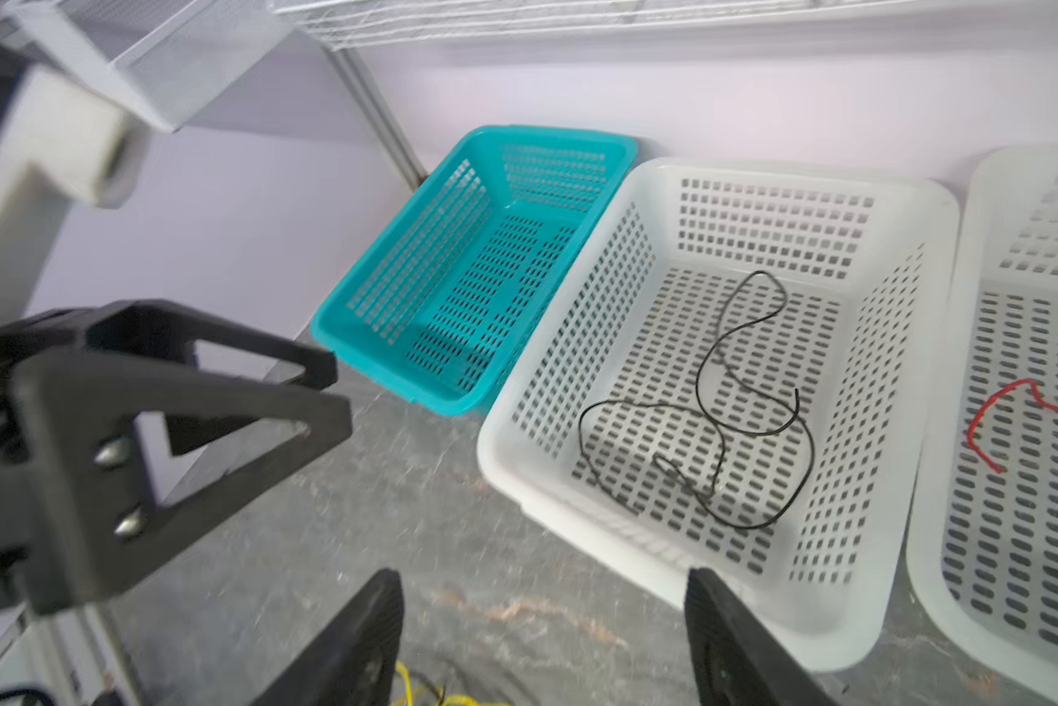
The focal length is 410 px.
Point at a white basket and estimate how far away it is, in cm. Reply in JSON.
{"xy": [850, 235], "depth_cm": 36.9}
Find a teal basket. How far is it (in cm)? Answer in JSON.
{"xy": [432, 314], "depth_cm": 56.9}
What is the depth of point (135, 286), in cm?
51.6
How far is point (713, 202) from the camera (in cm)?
41.9
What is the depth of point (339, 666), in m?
0.071
